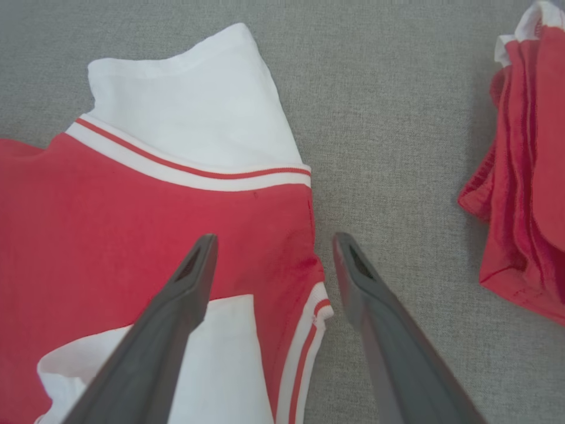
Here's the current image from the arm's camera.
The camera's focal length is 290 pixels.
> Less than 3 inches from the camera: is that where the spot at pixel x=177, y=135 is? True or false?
false
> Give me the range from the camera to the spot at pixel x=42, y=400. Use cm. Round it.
16 centimetres
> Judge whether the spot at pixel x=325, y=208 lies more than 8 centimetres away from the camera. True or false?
true
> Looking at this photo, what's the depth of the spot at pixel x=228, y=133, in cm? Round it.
19 centimetres
